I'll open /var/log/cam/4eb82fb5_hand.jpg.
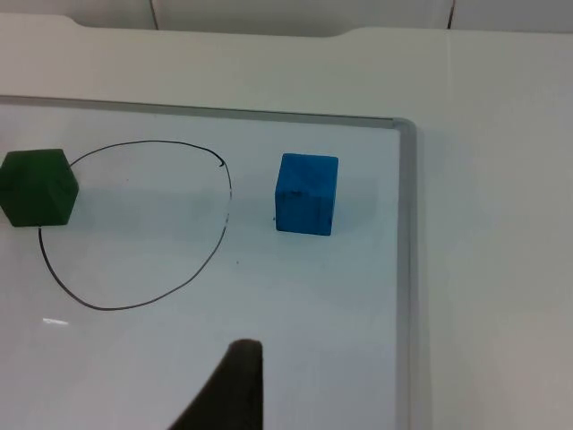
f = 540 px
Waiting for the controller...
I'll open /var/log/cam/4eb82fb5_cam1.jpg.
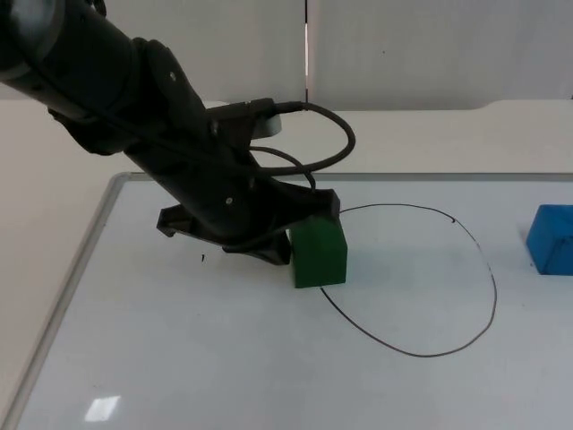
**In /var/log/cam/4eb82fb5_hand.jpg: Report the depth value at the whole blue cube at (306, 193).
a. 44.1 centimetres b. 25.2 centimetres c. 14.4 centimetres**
a. 44.1 centimetres

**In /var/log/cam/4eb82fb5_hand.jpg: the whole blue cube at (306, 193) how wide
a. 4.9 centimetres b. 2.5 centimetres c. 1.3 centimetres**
a. 4.9 centimetres

